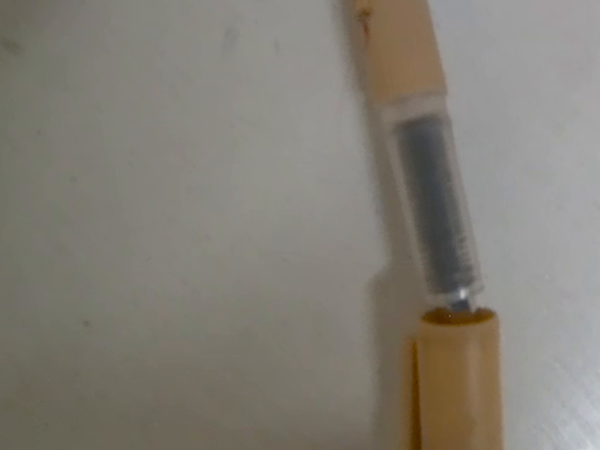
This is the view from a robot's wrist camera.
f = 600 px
Q: Please tell me the depth of pixel <496, 107> as seen from the camera. Measure in cm.
A: 9.5
Q: From where this photo was taken, how far away is the tan pen cap at <461, 417>, in cm?
A: 8.3
Q: Estimate the real-world distance between pixel <227, 228> and the tan pen cap at <461, 417>. Measure in cm.
A: 4.7
Q: i need the depth for pixel <579, 173>
Measure in cm.
A: 9.3
Q: What is the distance between the camera and pixel <569, 437>, in cm?
A: 9.6
Q: How far away from the viewer does pixel <12, 8> sit, in cm?
A: 10.9
Q: What's the camera depth reading for pixel <404, 73>, in cm?
A: 9.1
Q: I want to know how far pixel <579, 173> is from pixel <569, 437>. Measure in cm.
A: 4.3
